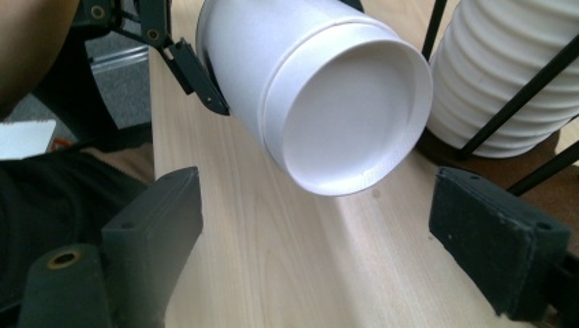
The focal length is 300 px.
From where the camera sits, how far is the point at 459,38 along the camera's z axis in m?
0.161

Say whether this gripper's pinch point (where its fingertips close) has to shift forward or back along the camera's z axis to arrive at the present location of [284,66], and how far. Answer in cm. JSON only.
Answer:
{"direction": "back", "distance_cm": 2.3}

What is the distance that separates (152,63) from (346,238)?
23.8 cm

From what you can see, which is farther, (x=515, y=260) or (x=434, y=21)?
(x=434, y=21)

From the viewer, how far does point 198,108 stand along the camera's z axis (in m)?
0.251

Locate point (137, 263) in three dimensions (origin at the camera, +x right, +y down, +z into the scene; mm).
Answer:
(-32, 21, 62)

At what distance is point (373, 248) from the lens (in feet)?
0.621

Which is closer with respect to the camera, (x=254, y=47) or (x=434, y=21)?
(x=254, y=47)

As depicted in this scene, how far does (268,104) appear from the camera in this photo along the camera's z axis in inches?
3.67

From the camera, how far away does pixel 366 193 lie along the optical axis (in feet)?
0.680

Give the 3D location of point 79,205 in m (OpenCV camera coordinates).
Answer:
(-0.170, 0.034, 0.239)

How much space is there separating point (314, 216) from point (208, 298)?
0.276ft

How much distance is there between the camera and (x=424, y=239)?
0.190 meters

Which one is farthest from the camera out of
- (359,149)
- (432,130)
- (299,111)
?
(432,130)

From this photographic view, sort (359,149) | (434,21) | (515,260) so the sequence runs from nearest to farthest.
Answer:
(515,260) → (359,149) → (434,21)

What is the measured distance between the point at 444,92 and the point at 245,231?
156 mm

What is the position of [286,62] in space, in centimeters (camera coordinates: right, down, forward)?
(-0.1, -3.0, 8.9)

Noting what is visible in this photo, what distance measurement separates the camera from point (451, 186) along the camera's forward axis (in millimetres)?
86

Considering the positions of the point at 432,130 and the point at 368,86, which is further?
the point at 432,130

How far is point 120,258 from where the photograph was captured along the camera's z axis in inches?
2.41

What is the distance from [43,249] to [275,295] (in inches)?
6.80

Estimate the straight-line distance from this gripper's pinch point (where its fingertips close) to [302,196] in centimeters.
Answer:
9.8

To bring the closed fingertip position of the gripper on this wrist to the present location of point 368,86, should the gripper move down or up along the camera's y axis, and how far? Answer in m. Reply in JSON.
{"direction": "up", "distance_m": 0.032}

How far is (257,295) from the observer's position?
0.180m

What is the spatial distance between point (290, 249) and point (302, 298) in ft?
0.099

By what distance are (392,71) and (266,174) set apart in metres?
0.138

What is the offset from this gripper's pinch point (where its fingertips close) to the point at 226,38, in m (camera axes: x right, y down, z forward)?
(-0.035, -0.058, 0.009)
